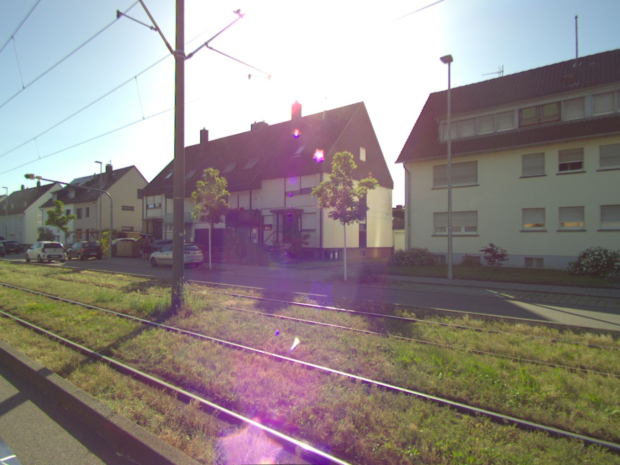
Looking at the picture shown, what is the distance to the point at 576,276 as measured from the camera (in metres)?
14.3

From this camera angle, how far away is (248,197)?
1252 inches

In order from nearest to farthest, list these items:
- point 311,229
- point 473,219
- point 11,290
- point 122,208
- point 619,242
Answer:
point 11,290
point 619,242
point 473,219
point 311,229
point 122,208

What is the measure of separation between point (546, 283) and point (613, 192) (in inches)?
289

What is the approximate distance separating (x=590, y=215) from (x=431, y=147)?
322 inches

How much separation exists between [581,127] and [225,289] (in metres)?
17.3

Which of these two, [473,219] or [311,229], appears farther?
[311,229]

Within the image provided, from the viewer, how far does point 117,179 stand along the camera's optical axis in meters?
49.9

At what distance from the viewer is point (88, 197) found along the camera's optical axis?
49.3 metres

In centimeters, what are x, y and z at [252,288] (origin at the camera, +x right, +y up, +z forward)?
(-171, -157, 1119)

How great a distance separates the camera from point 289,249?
2664 centimetres

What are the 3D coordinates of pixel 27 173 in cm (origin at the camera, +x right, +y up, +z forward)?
(-1935, 395, 2521)

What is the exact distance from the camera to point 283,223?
29.3 meters

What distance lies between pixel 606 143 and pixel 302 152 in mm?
18019

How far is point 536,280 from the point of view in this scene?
14.3 m

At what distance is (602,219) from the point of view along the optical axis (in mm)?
18226

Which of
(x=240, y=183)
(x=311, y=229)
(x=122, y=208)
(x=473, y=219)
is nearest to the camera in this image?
(x=473, y=219)

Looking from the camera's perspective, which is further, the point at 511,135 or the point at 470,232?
the point at 470,232

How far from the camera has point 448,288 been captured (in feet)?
42.1

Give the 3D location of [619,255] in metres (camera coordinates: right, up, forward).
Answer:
(11.27, -0.81, 14.97)

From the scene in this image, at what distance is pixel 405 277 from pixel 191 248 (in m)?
12.6

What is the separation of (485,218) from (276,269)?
1125cm

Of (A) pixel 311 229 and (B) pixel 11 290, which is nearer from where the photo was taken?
(B) pixel 11 290
